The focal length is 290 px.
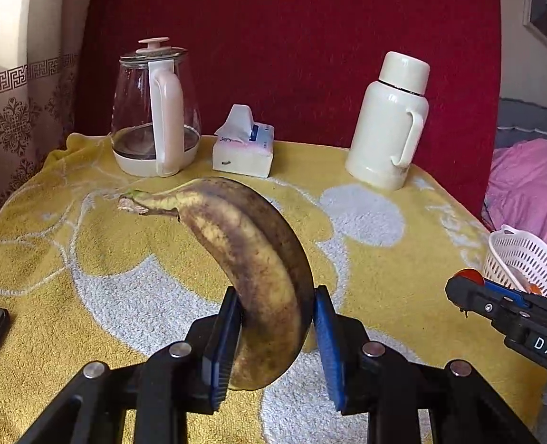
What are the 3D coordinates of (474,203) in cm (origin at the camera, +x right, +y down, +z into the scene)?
(94.1, -8.5, 113.6)

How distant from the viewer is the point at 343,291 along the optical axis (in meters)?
0.29

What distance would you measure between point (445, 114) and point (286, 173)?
90.3cm

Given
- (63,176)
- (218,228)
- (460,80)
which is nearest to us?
(218,228)

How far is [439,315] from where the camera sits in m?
0.27

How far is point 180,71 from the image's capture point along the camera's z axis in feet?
1.22

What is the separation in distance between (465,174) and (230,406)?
51.05 inches

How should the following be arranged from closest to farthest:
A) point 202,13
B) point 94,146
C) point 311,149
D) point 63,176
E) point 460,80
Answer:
point 63,176
point 94,146
point 311,149
point 202,13
point 460,80

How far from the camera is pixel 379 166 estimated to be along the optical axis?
1.606ft

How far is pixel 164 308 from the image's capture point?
0.787ft

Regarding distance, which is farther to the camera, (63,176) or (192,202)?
(63,176)

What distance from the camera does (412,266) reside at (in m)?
0.33

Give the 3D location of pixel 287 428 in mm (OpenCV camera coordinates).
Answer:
(10, 146, 170)

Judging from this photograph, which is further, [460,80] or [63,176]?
[460,80]

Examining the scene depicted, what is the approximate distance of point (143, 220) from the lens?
0.32 m

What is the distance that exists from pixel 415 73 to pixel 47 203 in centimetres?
59.9

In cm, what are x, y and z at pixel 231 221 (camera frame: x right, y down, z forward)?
(-1.5, 0.0, 10.5)

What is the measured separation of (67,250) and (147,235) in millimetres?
95

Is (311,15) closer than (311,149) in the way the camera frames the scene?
No

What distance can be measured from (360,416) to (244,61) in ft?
3.19

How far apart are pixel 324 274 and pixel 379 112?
307 millimetres

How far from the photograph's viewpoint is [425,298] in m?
0.29

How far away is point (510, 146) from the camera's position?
1.24 metres
